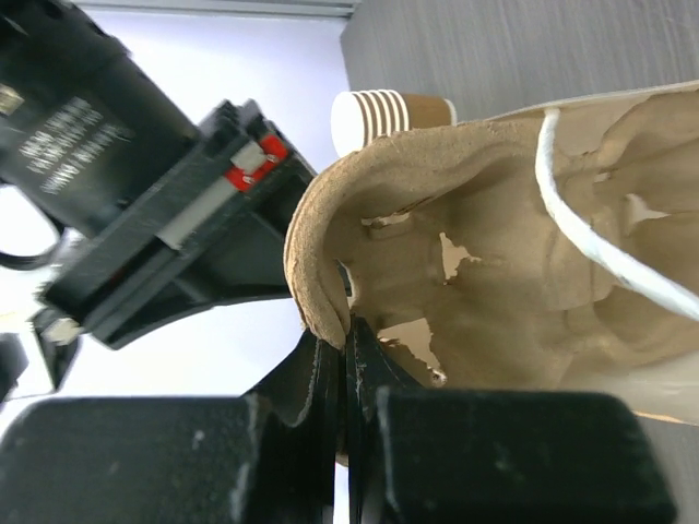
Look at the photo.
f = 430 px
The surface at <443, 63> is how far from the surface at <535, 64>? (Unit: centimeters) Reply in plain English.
About 16.3 centimetres apart.

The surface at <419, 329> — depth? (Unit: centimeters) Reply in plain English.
It's about 15.4 centimetres away.

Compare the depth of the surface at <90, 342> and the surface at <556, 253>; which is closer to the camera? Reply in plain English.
That's the surface at <556, 253>.

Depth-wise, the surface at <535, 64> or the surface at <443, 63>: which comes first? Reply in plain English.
The surface at <535, 64>, I think.

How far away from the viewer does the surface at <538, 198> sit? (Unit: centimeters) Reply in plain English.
13.4 centimetres.

